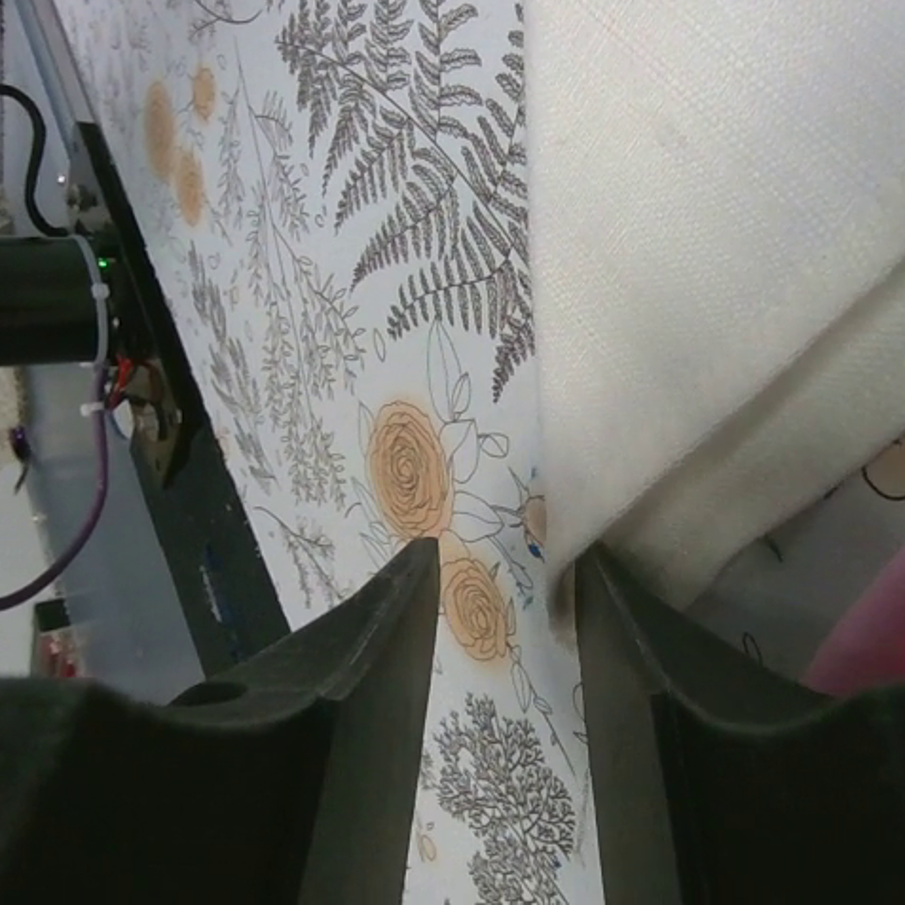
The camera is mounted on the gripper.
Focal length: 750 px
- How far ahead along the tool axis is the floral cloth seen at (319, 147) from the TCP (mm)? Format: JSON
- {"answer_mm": 123}
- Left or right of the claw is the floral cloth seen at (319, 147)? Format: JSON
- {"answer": "left"}
